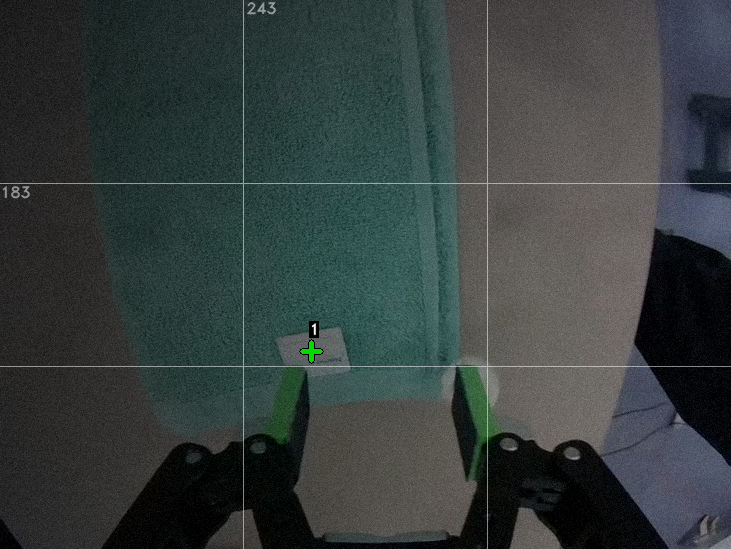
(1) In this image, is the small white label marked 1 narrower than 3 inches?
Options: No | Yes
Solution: Yes
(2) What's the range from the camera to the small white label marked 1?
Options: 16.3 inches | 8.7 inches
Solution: 8.7 inches
